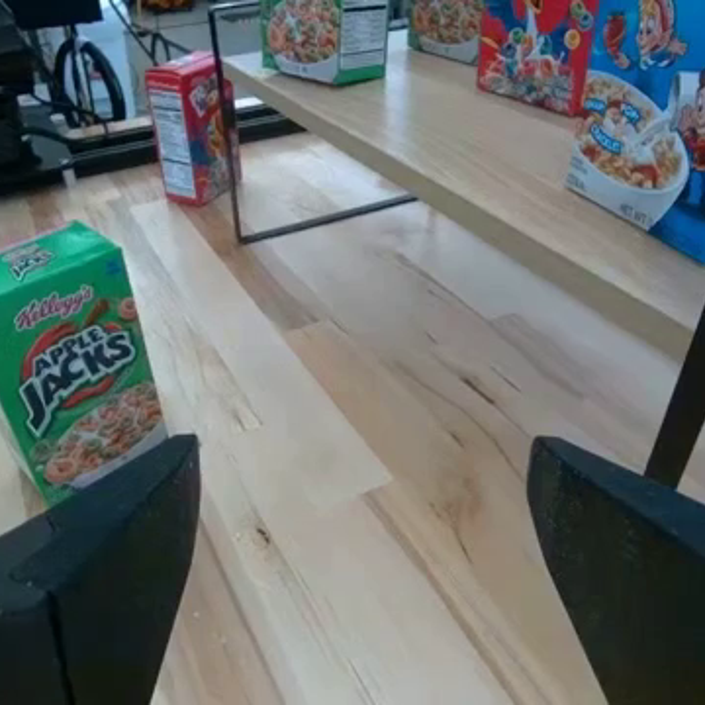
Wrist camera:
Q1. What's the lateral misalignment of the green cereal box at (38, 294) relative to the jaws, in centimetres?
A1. 12.5 centimetres left.

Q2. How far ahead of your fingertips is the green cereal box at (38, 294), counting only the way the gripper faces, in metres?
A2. ~0.161 metres.

